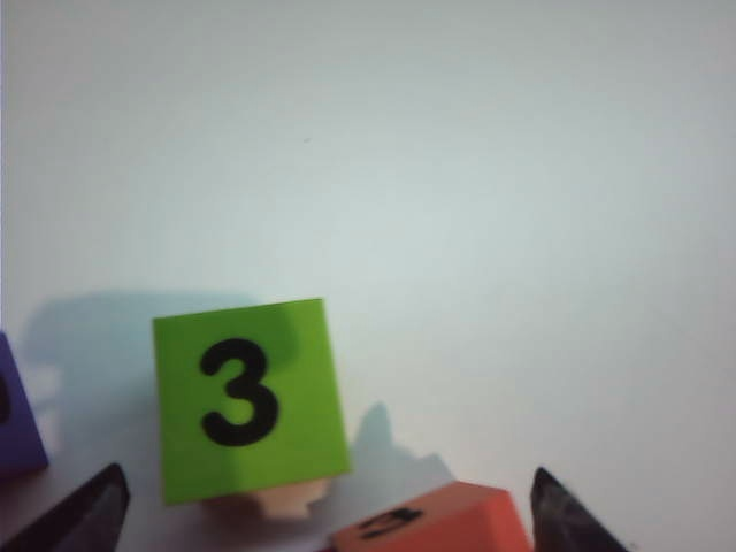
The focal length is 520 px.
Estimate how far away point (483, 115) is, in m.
0.252
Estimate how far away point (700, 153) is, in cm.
26.4
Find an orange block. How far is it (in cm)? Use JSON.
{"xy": [461, 516], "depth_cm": 14.5}
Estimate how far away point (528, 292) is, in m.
0.225
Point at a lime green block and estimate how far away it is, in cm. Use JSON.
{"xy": [251, 420], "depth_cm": 14.3}
